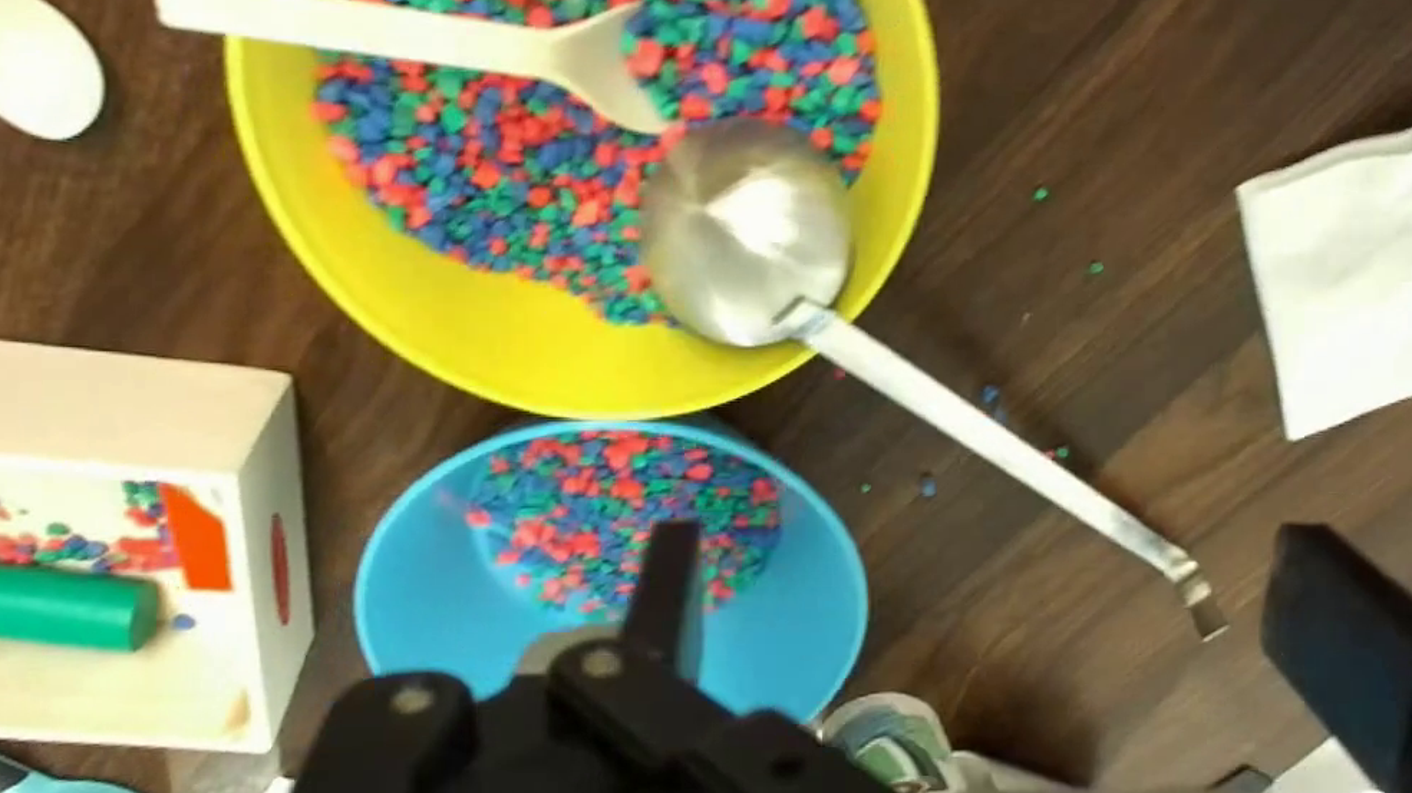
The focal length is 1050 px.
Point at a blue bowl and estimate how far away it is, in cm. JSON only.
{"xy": [791, 651], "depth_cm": 41.2}
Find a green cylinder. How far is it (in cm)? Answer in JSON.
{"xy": [50, 605], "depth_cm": 39.1}
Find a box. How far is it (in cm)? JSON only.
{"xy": [59, 396], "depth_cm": 33.8}
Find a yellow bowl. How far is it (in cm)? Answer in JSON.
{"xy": [461, 336], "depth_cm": 31.0}
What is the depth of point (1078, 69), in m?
0.335
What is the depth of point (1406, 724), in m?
0.126
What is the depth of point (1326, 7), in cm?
33.0
